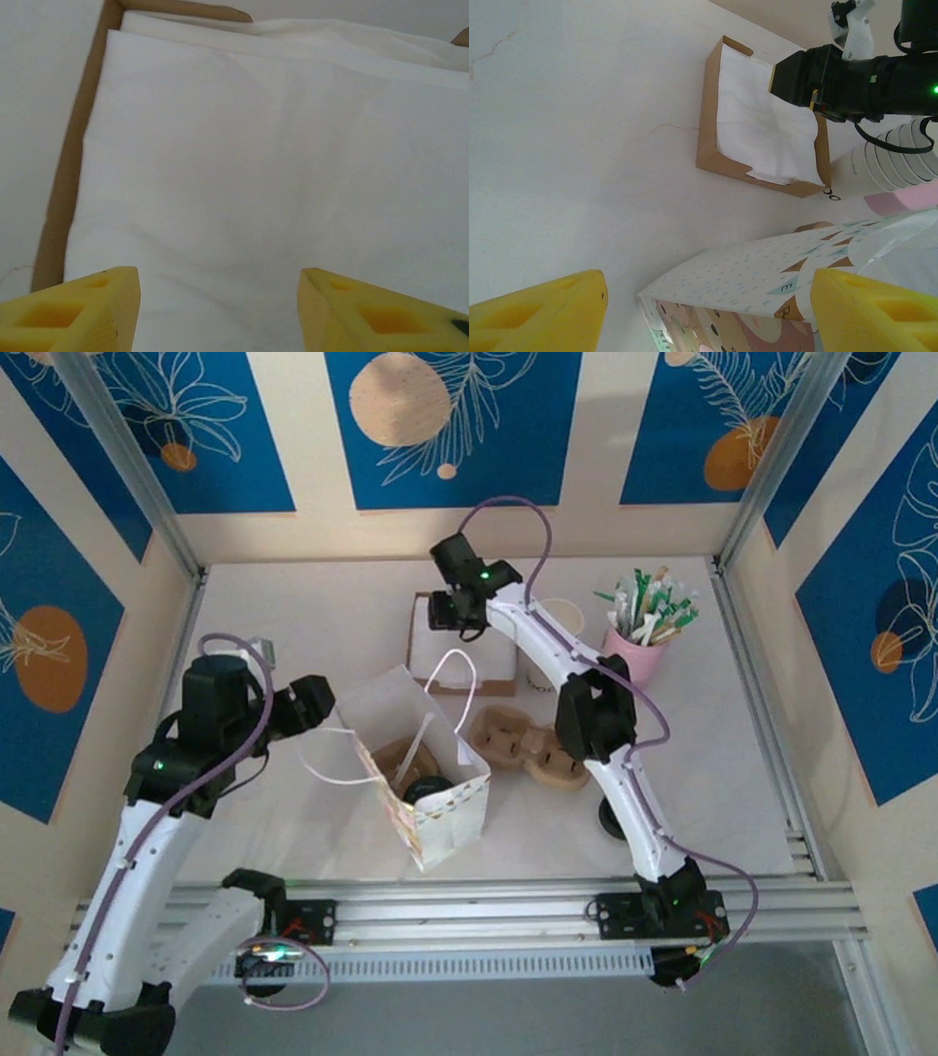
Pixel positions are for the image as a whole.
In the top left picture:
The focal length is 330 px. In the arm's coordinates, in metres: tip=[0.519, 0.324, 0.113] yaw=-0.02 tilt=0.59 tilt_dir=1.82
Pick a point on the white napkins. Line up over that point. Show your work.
White napkins: at (284, 147)
Going straight down, the gripper lands at: (237, 255)
Offset right in the image ≈ 0.020 m
Offset up in the image ≈ 0.044 m
Image right, in the arm's axes = (cos(yaw), sin(yaw)) = (cos(-0.02), sin(-0.02)) = (1.000, -0.020)
Image up, in the arm's axes = (-sin(yaw), cos(yaw)) = (0.020, 1.000)
Move = offset right × image right + offset up × image up = 0.020 × (1.000, -0.020) + 0.044 × (0.020, 1.000) = (0.021, 0.044) m
Target = tip + move = (0.519, 0.324) + (0.021, 0.044) = (0.540, 0.368) m
Length of the move = √(0.021² + 0.044²) = 0.049 m
Lined up already (within 0.02 m)? 0.049 ≥ 0.02, so no
